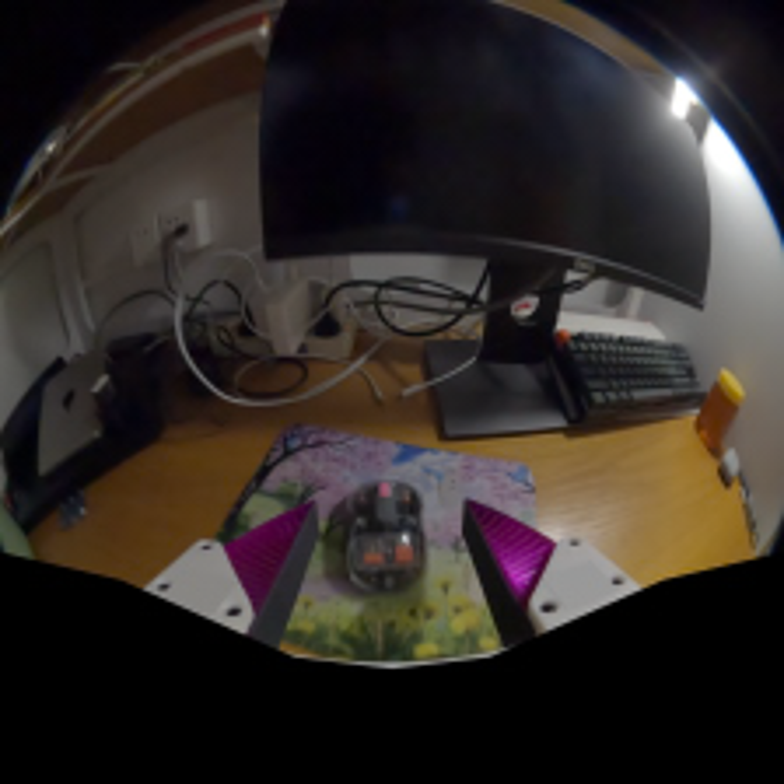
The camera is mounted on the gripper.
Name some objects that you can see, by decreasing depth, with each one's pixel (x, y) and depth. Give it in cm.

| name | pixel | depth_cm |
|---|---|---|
| white wall socket | [194, 215] | 35.2 |
| black keyboard | [607, 376] | 31.3 |
| colorful floral mouse pad | [446, 614] | 17.3 |
| white power strip | [575, 579] | 7.0 |

